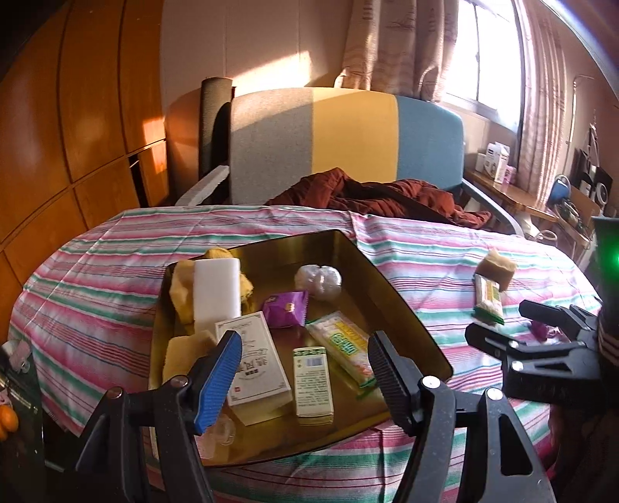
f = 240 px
Of the purple packet at (286, 308) and pixel (247, 296), the shallower in depth is the purple packet at (286, 308).
When pixel (385, 128) and the gold tray at (376, 294) are compared by distance to the camera, the closer is the gold tray at (376, 294).
Of the pair pixel (297, 89) and the white block at (217, 290), the one farther out is pixel (297, 89).
Subtracting the depth of pixel (339, 191) from that of pixel (251, 137) gives 24.9 cm.
The straight-line distance between the white block at (217, 290) and the gold tray at (376, 294) is 19.9 cm.
The z-distance from the camera to pixel (272, 218) is 50.6 cm.
Along the camera's viewing axis, pixel (187, 213) is 55.3 cm out.
